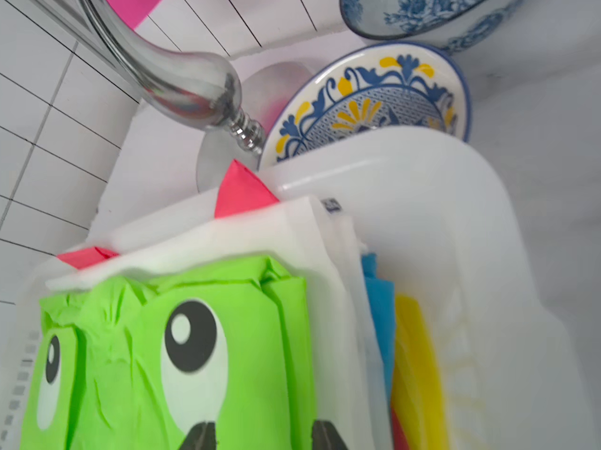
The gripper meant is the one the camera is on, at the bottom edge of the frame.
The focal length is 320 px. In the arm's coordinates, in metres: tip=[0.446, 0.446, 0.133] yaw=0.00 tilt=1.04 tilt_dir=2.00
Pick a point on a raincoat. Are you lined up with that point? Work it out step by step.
Raincoat: pixel (125, 392)
Spot straight below the gripper: (294, 437)
Gap right in the image ≈ -0.097 m
Gap up in the image ≈ 0.017 m
Image right, in the arm's axes = (cos(yaw), sin(yaw)) = (cos(0.00), sin(0.00)) = (1.000, 0.000)
Image up, in the arm's axes = (-sin(yaw), cos(yaw)) = (0.000, 1.000)
Move = gap right * image right + gap up * image up = -0.097 * (1.000, 0.000) + 0.017 * (0.000, 1.000) = (-0.097, 0.017) m
New position = tip + move = (0.446, 0.446) + (-0.097, 0.017) = (0.349, 0.463) m
Distance to move = sqrt((-0.097)^2 + 0.017^2) = 0.098 m
Lined up (within 0.02 m)? 0.098 >= 0.02, so no
